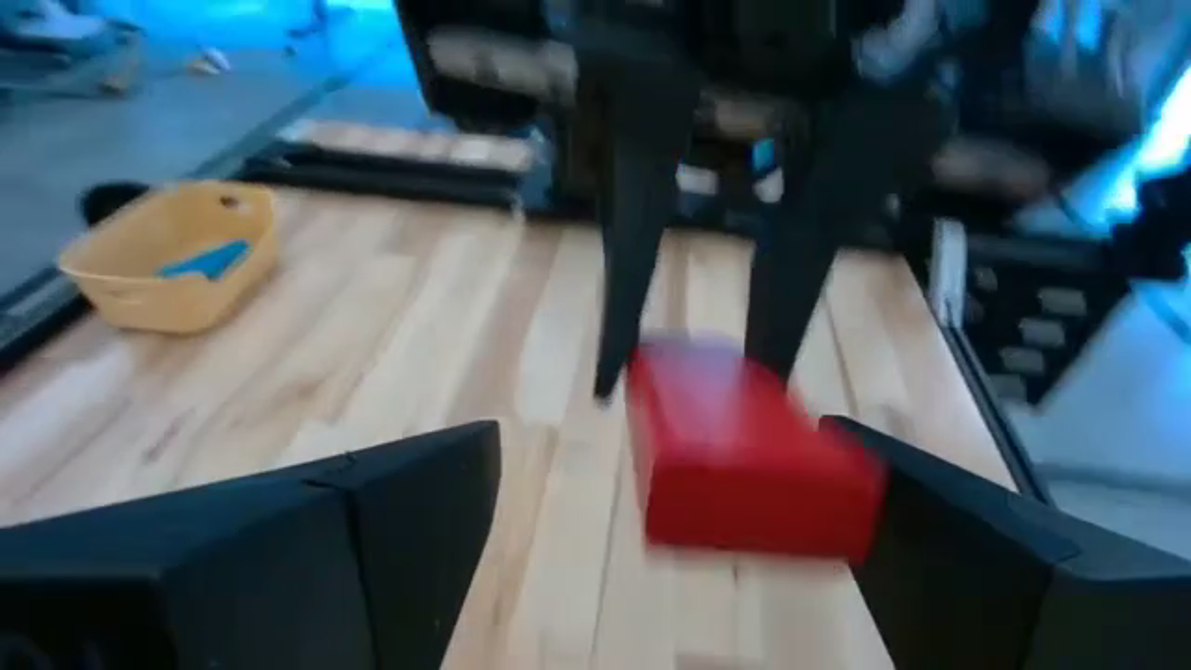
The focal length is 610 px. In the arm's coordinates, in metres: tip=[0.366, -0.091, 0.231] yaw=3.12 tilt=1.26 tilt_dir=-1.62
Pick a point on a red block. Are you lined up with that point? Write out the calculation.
Red block: at (758, 484)
Where the gripper would land if it went straight down: (657, 446)
Error right in the image: about 0.010 m
Error up in the image: about -0.024 m
Image right, in the arm's axes = (cos(yaw), sin(yaw)) = (cos(3.12), sin(3.12)) = (-1.000, 0.022)
Image up, in the arm's axes = (-sin(yaw), cos(yaw)) = (-0.022, -1.000)
Move = error right * image right + error up * image up = 0.010 * (-1.000, 0.022) + (-0.024) * (-0.022, -1.000) = (-0.009, 0.024) m
Goal = tip + move = (0.366, -0.091) + (-0.009, 0.024) = (0.357, -0.067) m
Distance to move = sqrt((-0.009)^2 + 0.024^2) = 0.026 m
Lined up (within 0.02 m)? 0.026 >= 0.02, so no
